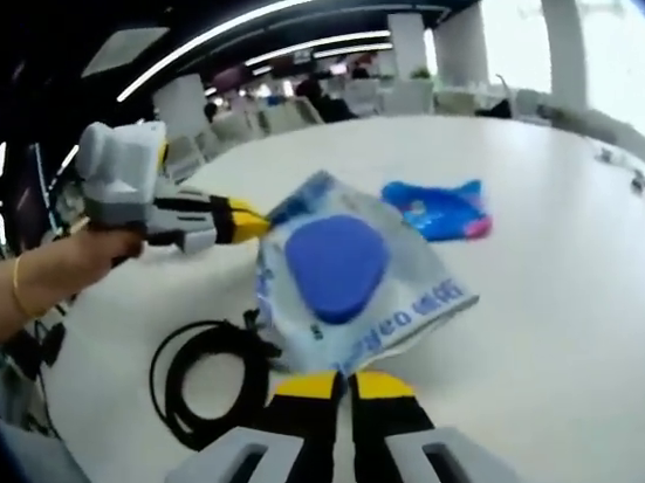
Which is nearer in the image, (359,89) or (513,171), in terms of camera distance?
(513,171)

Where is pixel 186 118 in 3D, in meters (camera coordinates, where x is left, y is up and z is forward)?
(2.896, 2.644, 4.230)

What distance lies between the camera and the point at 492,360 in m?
0.130

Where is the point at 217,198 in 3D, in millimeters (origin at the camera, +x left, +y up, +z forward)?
(106, 45, 233)

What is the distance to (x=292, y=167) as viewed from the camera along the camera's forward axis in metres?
0.541

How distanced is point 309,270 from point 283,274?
0.028 metres

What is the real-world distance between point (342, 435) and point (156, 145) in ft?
0.763

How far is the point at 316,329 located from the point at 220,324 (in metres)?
0.099

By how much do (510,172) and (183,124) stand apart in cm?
562.5

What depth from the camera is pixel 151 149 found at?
0.137 meters

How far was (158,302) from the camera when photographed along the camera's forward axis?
267mm

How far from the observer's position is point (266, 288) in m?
0.202

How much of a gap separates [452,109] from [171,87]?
5297 millimetres

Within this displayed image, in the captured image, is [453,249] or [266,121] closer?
[453,249]

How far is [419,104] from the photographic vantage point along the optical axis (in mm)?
1929

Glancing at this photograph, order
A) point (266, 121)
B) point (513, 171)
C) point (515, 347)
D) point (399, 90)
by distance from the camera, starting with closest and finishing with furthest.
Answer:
point (515, 347), point (513, 171), point (399, 90), point (266, 121)

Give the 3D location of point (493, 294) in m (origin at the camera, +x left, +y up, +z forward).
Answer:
(-0.146, -0.043, 0.173)

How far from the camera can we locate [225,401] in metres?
0.151

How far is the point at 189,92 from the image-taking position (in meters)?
4.046

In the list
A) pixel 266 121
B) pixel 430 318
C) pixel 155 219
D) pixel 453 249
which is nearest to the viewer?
pixel 430 318

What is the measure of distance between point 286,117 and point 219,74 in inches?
63.21

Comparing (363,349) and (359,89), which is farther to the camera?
(359,89)

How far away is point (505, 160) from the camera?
15.37 inches
